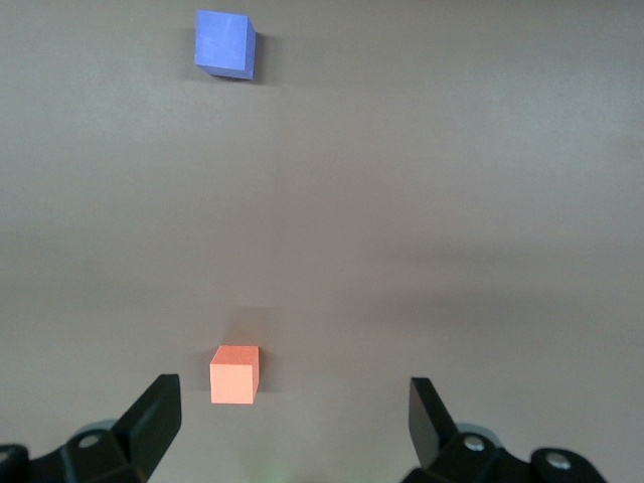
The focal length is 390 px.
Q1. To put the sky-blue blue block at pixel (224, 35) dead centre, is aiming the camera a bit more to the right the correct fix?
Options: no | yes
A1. no

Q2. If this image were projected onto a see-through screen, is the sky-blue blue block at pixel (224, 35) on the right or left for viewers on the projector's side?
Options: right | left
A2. left

